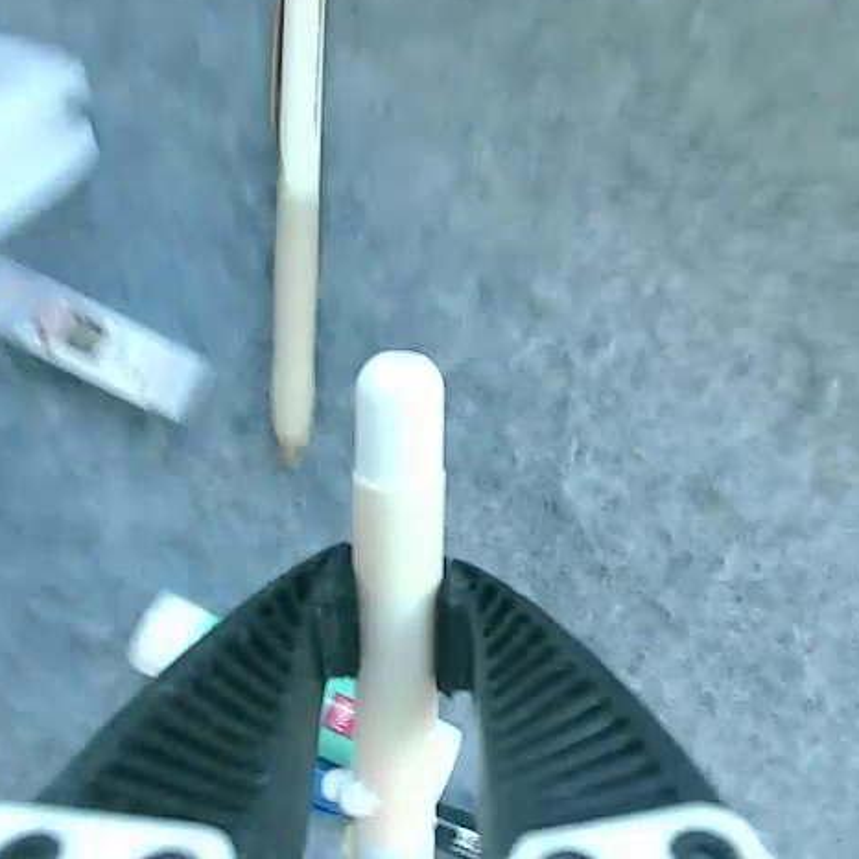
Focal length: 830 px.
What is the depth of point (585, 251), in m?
0.232
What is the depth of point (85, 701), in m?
0.219
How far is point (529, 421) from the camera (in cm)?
22.7
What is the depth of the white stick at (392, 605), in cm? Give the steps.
Real size ≈ 1.0 cm
Edge pixels: (360, 605), (434, 605)
Apparent size = 434 - 360 = 74 px
Distance from the camera = focal length × real size / apparent size = 830 × 1.0 / 74 = 11.2 cm
